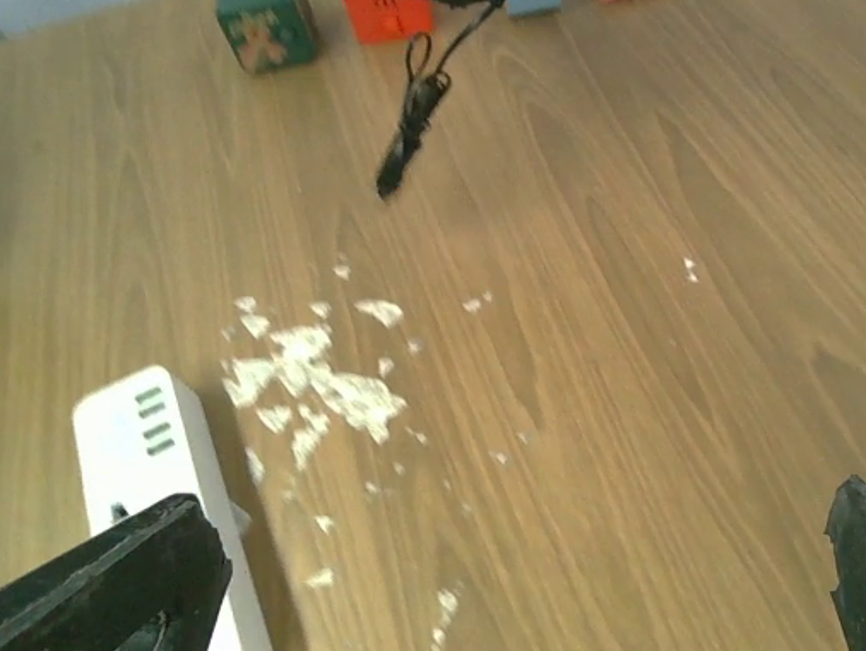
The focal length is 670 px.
Operator: Determine if the white power strip is positioned left of the end effector. True or false?
Robot: true
Operator: Approach-axis distance from fingertips to the white power strip, please. No need to be exact.
Robot: 7 in
